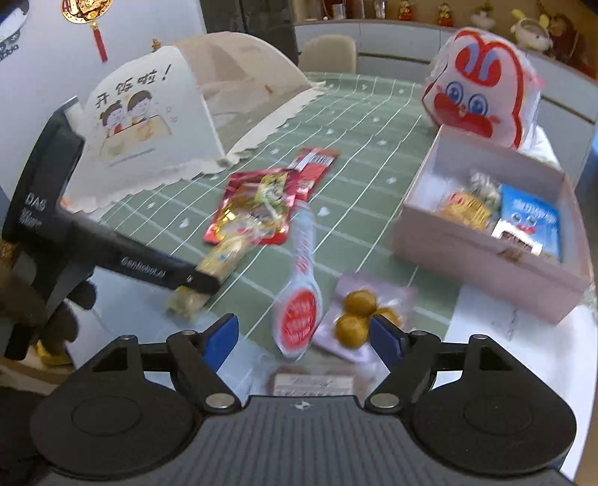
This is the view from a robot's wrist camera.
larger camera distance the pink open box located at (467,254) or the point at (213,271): The point at (213,271).
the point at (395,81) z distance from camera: 585 millimetres.
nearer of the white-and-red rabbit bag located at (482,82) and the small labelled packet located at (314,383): The small labelled packet.
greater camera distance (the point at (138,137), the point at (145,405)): The point at (138,137).
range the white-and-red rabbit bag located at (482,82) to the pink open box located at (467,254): 300 millimetres.
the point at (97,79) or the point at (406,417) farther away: The point at (97,79).
